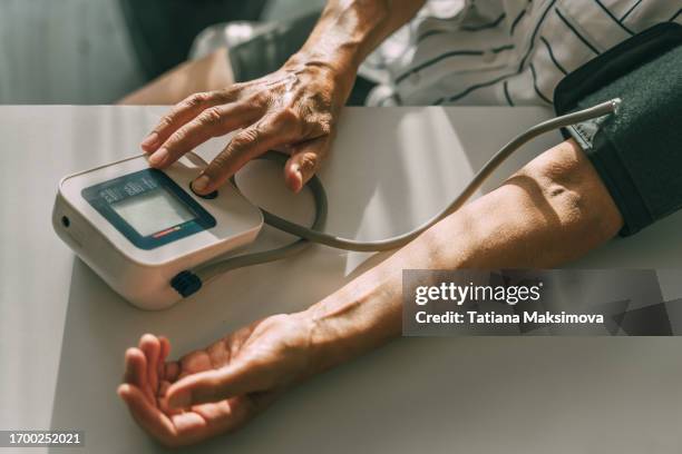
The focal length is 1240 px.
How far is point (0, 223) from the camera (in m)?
0.909
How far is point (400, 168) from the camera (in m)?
0.974
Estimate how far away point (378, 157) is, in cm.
98.2
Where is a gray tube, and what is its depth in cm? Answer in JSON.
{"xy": [400, 238], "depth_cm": 91.1}
